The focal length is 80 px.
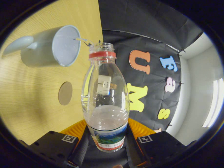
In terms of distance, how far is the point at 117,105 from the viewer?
8.8cm

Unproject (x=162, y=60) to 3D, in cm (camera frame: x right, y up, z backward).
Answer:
(78.0, 42.5, -101.1)

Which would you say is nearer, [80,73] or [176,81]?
[80,73]

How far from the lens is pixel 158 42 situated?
3.192 ft

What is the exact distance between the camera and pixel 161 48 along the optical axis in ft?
3.284

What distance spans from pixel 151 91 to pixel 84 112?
39.73 inches

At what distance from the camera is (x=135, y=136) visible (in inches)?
2.93

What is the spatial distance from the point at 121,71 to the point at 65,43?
81.7cm

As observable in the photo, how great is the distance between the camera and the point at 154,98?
0.944 meters

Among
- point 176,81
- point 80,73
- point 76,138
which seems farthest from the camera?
point 176,81

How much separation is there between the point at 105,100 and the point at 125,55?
0.933 m

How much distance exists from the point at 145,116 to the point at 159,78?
2.017ft

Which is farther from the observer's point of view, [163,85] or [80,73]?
[163,85]

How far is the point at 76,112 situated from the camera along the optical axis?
0.452 metres

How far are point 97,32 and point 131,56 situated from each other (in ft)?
1.747

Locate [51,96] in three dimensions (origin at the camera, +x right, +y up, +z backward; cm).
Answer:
(-20.8, -4.6, -21.4)

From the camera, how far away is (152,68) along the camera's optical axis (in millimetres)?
965

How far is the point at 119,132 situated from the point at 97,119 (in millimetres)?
40

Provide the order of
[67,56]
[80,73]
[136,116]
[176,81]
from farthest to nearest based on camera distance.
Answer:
[176,81], [136,116], [80,73], [67,56]

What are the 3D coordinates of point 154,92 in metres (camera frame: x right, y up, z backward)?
(0.562, -0.123, -0.947)

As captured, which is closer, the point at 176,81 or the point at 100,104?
the point at 100,104

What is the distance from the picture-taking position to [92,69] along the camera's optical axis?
9.0 cm

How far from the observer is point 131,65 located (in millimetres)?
912
